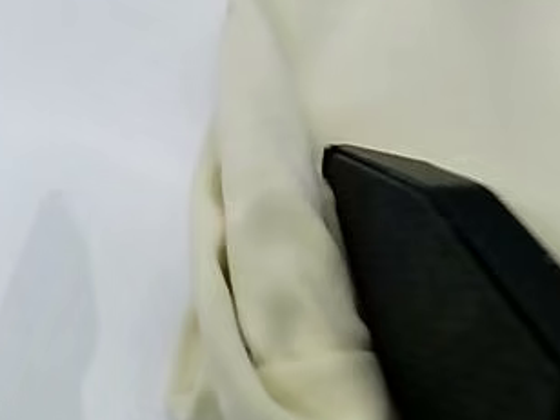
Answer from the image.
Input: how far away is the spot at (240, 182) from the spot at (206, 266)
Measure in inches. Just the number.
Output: 0.6
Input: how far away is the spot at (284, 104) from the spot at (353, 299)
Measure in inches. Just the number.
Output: 1.6
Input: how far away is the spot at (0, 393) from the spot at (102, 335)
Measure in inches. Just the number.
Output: 0.9
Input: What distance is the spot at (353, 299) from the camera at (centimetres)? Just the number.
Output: 8.5
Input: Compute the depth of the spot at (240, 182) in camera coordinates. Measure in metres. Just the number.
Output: 0.093
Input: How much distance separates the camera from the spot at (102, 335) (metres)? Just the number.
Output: 0.116
